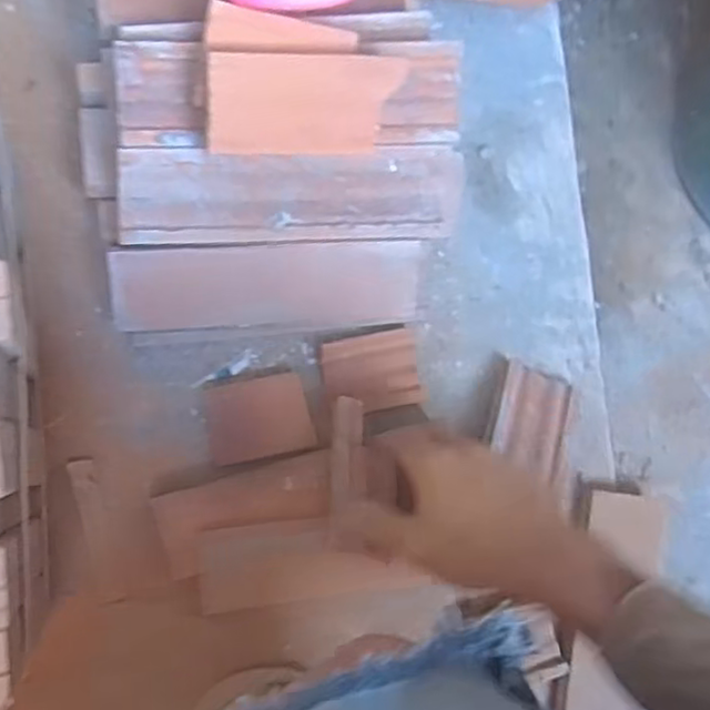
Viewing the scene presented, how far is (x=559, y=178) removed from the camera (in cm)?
68.2

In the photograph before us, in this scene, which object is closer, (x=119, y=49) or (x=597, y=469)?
(x=119, y=49)

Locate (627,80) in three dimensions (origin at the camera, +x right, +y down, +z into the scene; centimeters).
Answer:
(22.1, -22.8, 72.2)

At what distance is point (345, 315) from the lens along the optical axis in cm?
60.1

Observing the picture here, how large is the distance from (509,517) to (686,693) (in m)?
0.114

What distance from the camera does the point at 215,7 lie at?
18.85 inches

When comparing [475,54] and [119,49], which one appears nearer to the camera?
[119,49]

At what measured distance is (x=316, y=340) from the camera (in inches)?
23.63

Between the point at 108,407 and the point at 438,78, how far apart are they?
1.071 feet

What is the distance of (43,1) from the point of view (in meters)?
0.591

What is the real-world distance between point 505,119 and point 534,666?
441 millimetres

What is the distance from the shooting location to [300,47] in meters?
0.491

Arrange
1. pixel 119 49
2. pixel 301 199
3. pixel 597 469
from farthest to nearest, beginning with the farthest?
1. pixel 597 469
2. pixel 301 199
3. pixel 119 49

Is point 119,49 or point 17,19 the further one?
point 17,19

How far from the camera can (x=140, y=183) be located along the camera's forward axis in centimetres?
50.2

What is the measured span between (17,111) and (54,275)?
131 mm

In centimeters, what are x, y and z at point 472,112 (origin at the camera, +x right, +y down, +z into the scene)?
(8.7, -19.3, 66.3)

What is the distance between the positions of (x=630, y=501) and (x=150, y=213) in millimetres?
426

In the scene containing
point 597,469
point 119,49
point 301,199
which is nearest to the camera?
point 119,49

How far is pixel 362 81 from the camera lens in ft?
1.606

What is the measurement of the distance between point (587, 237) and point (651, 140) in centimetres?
10.7

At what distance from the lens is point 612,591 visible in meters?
0.393

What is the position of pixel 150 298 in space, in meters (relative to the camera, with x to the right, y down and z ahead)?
(-0.151, -0.041, 0.536)
